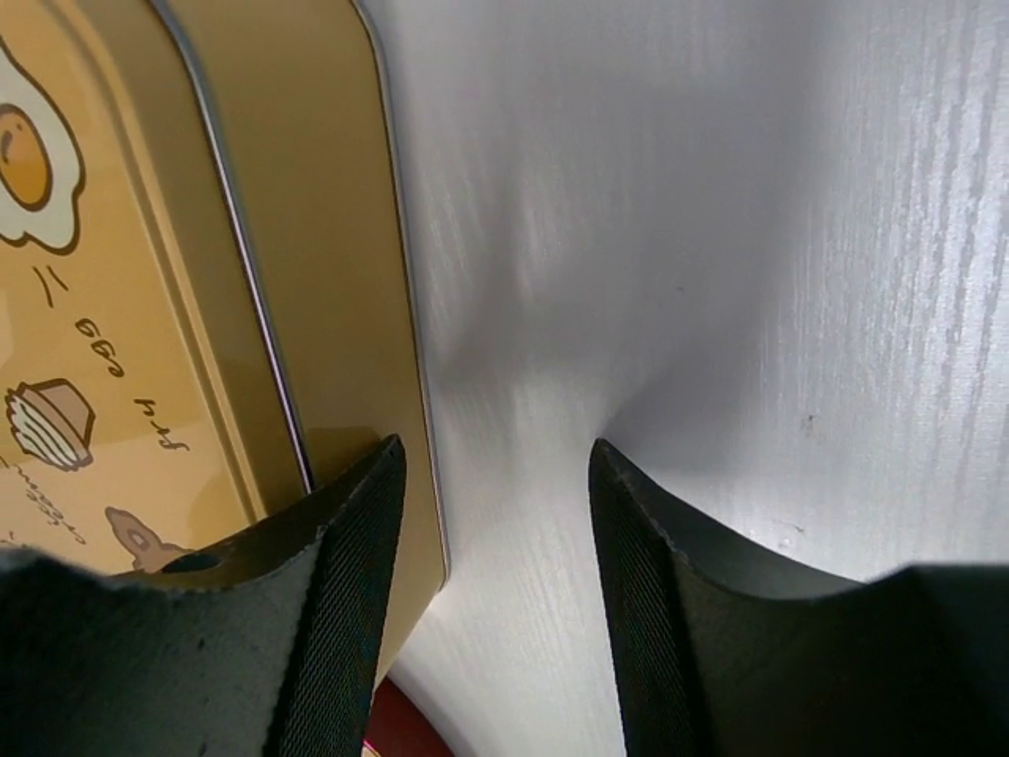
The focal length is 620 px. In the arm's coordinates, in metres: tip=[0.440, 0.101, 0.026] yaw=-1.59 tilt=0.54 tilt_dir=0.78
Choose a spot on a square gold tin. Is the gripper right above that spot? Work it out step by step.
Square gold tin: pixel (208, 350)
Spot straight below the gripper: (512, 430)
Gap right in the image ~ -0.027 m
Gap up in the image ~ 0.045 m
Image right, in the arm's axes = (cos(yaw), sin(yaw)) = (cos(-1.59), sin(-1.59)) = (-0.019, -1.000)
Image up, in the arm's axes = (-sin(yaw), cos(yaw)) = (1.000, -0.019)
Move = gap right * image right + gap up * image up = -0.027 * (-0.019, -1.000) + 0.045 * (1.000, -0.019) = (0.046, 0.026) m
Goal = tip + move = (0.440, 0.101) + (0.046, 0.026) = (0.486, 0.127) m
Length of the move = sqrt(0.046**2 + 0.026**2) = 0.053 m
Lined up (within 0.02 m)? 0.053 >= 0.02, so no
